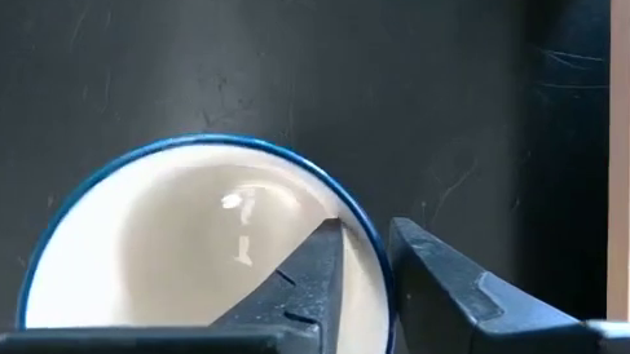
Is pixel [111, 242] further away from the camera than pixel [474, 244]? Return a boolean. false
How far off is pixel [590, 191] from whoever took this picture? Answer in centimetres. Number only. 20.7
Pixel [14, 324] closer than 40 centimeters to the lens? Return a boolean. true
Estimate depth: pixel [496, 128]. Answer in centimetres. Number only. 20.4
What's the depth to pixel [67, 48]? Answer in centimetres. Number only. 18.9
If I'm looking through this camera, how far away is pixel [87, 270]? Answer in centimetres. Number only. 12.0
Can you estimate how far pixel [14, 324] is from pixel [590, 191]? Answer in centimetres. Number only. 27.6
